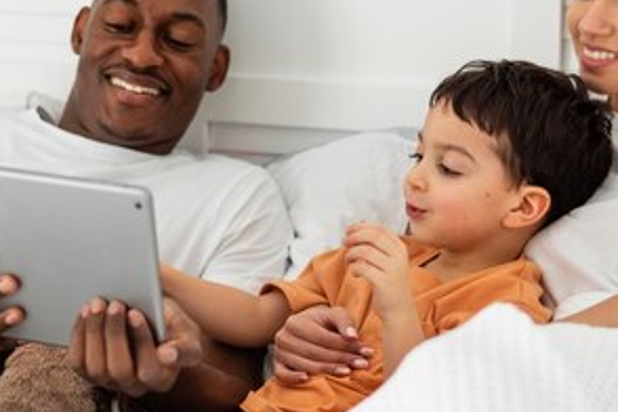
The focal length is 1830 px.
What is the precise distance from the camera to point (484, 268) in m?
1.93

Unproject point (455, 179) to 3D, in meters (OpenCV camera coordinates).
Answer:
(0.15, -0.03, 1.87)

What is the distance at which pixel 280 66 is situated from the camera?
2.40 m

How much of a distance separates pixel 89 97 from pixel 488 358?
3.36 feet

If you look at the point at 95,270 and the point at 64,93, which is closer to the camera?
the point at 95,270

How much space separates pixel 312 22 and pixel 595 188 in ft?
1.79

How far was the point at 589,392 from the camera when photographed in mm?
1461

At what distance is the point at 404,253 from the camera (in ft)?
5.77

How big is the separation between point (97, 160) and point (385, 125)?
1.23 feet

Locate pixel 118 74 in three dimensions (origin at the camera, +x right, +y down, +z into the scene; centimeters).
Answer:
(-23, -16, 220)

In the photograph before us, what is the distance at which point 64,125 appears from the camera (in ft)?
7.59

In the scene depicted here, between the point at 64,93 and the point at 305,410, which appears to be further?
the point at 64,93

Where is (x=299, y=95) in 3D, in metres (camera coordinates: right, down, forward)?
(-0.01, -0.14, 2.38)

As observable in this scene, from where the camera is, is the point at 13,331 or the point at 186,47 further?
the point at 186,47

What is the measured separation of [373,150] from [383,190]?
2.7 inches

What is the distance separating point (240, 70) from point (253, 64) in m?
0.02

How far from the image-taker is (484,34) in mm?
2281

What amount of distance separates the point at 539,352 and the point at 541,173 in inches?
22.0

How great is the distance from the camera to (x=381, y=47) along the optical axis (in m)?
2.33

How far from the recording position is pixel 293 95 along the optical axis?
2.38 metres

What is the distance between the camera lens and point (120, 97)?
2205 millimetres
